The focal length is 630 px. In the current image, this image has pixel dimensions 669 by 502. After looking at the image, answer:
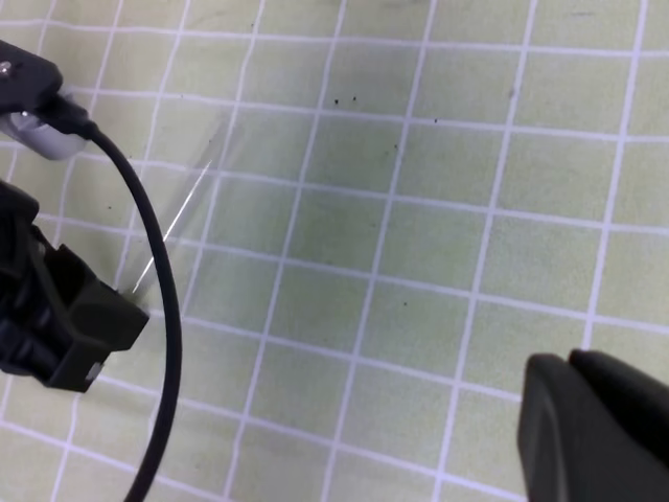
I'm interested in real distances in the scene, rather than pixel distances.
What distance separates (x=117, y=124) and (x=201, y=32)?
0.071 m

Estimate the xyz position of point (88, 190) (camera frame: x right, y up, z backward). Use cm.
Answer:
(-13.4, 4.4, -36.4)

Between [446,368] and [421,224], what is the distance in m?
0.068

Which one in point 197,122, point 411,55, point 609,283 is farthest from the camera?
point 197,122

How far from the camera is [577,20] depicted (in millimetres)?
296

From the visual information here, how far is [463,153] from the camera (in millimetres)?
301

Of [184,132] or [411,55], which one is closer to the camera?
[411,55]

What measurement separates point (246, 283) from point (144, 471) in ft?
0.347

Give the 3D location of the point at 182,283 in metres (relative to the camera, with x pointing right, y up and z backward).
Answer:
(-0.074, -0.008, -0.334)

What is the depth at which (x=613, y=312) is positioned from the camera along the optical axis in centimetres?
26.7

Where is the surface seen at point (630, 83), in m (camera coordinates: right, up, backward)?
(0.136, 0.082, -0.283)

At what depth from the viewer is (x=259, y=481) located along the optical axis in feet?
0.987

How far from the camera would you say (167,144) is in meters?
0.353

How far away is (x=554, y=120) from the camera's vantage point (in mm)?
290

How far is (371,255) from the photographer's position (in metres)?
0.305

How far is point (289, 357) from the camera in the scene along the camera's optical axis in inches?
12.14

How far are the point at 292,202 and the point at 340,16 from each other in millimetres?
102

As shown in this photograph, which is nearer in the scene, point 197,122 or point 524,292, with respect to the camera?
point 524,292

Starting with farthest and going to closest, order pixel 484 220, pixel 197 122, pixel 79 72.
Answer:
pixel 79 72 > pixel 197 122 > pixel 484 220

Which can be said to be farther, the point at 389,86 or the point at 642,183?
the point at 389,86

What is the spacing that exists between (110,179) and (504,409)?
0.243 m

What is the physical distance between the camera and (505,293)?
0.283 m

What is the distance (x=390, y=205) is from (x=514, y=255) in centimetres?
6.3
